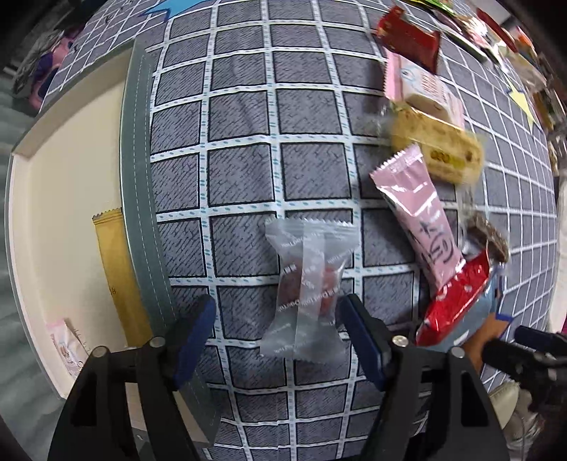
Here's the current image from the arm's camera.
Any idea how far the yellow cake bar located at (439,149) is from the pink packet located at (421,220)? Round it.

A straight line from the yellow cake bar located at (439,149) to the pink packet located at (421,220) would be 5 cm long.

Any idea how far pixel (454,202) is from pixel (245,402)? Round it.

A straight line from pixel (454,202) to pixel (245,402) would be 21 cm long.

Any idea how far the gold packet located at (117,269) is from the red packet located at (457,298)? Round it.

A straight line from the gold packet located at (117,269) to the red packet located at (457,298) would be 23 cm long.

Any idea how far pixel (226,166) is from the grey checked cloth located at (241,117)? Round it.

A straight line from pixel (226,166) to the grey checked cloth located at (241,117) would be 3 cm long.

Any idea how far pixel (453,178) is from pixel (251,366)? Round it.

A straight line from pixel (453,178) to pixel (251,366) would be 19 cm long.

